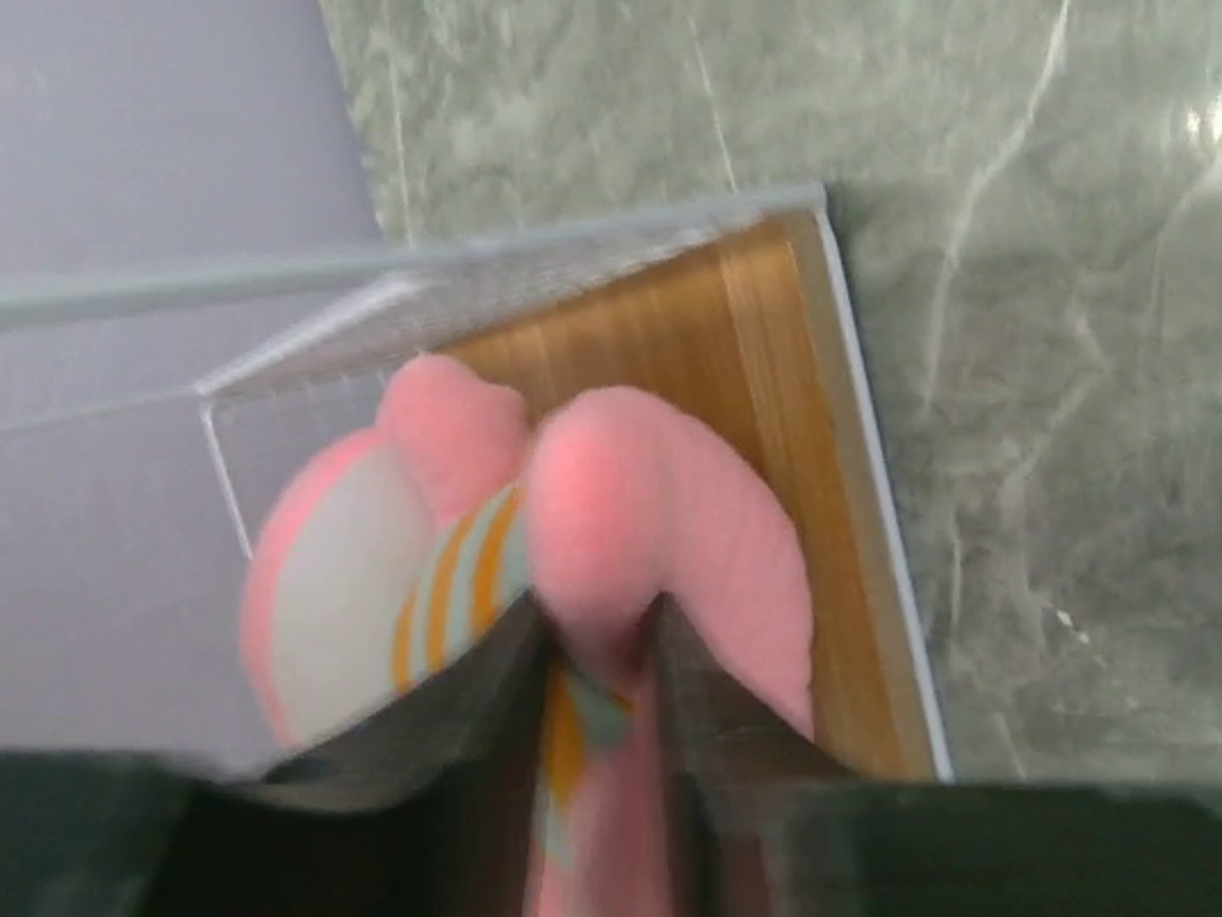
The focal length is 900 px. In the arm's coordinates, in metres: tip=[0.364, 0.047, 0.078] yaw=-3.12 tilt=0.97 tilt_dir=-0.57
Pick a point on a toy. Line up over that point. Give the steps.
Toy: at (409, 521)
Spot straight below the gripper: (602, 609)
Error right in the picture ~ -0.062 m
Error up in the picture ~ -0.005 m (as if seen from straight overhead; perspective puts the point's pixel above the landing spot)
Picture right, in the arm's axes = (cos(yaw), sin(yaw)) = (cos(-3.12), sin(-3.12)) = (-1.000, -0.022)
Picture up, in the arm's axes = (-sin(yaw), cos(yaw)) = (0.022, -1.000)
Move = error right * picture right + error up * picture up = -0.062 * (-1.000, -0.022) + (-0.005) * (0.022, -1.000) = (0.062, 0.006) m
Goal = tip + move = (0.364, 0.047) + (0.062, 0.006) = (0.426, 0.053) m
Length of the move = sqrt(0.062**2 + 0.006**2) = 0.062 m
Lined up before moving (within 0.02 m)? 0.062 >= 0.02, so no
